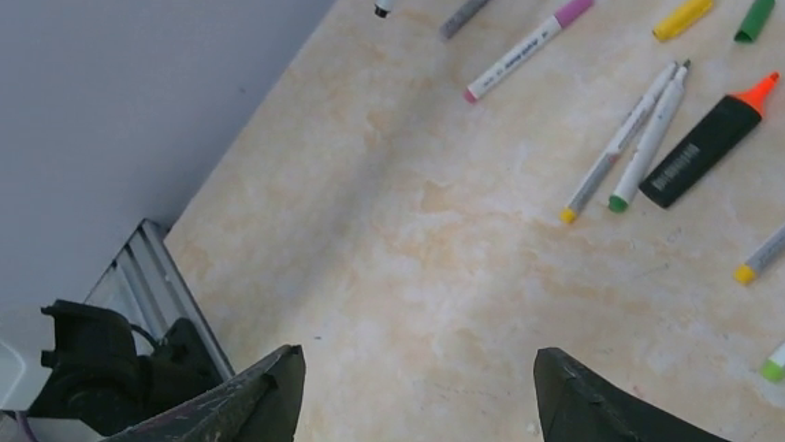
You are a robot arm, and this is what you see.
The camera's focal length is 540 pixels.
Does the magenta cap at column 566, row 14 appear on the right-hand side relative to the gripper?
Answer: yes
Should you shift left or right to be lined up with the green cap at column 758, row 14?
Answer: right
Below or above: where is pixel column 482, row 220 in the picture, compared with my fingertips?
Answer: above
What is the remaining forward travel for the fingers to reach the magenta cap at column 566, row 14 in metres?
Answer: 0.349 m
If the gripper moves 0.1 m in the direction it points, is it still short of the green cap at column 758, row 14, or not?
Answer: yes
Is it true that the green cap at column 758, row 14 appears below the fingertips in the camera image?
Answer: no
